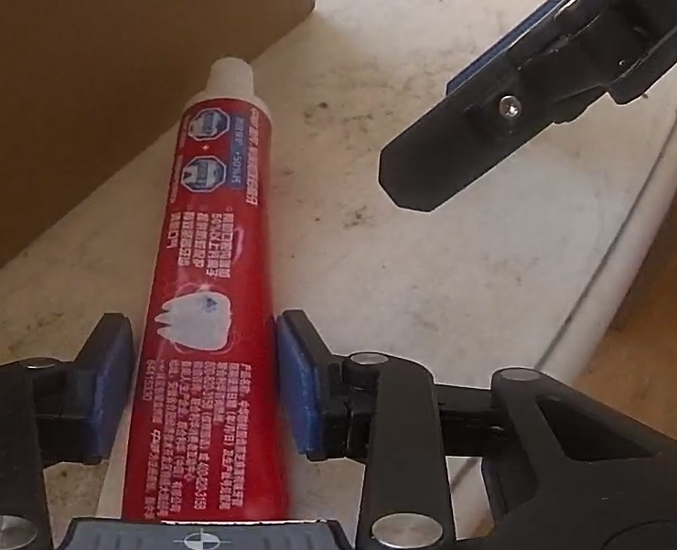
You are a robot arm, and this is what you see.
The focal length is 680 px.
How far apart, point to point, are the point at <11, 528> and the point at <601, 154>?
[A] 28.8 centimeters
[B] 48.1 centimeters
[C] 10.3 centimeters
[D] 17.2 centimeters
A
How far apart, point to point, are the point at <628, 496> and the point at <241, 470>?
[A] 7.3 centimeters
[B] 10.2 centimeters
A
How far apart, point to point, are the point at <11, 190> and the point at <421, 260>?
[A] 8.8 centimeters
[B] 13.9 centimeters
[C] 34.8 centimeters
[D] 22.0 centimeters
B
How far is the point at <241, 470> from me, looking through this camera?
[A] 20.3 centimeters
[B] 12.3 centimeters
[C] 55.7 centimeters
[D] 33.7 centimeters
B
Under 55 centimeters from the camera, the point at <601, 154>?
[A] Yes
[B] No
A
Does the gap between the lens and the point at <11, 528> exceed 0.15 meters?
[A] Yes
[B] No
B
